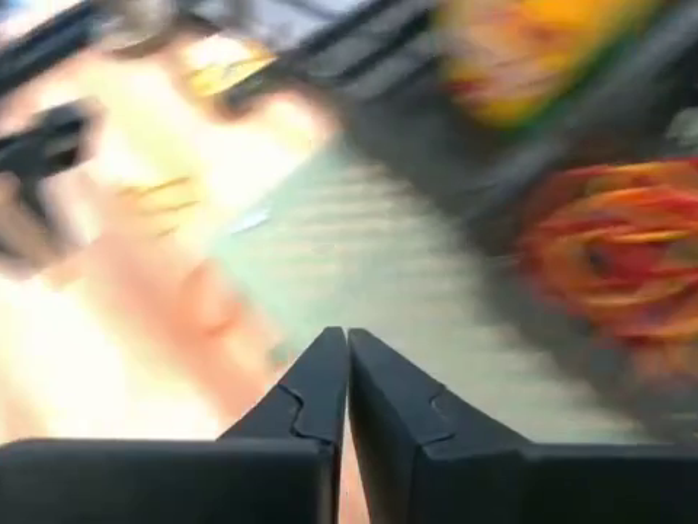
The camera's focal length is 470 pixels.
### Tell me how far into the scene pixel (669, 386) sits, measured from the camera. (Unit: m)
Around 0.171 meters.

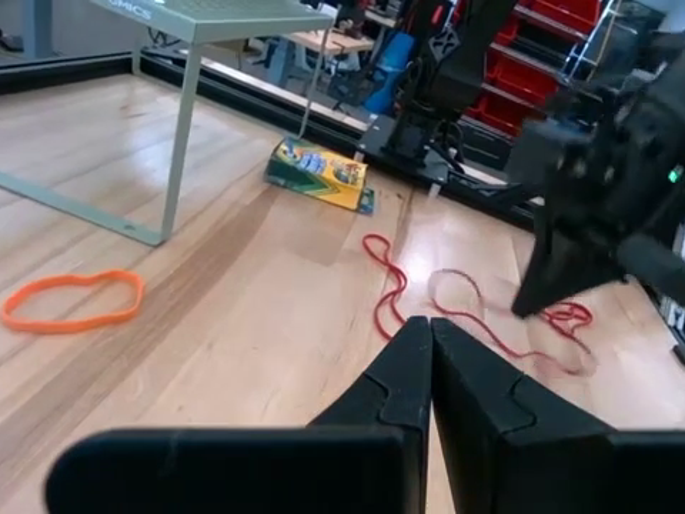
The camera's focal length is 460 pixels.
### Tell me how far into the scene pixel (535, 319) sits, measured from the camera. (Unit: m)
Around 0.418 meters.

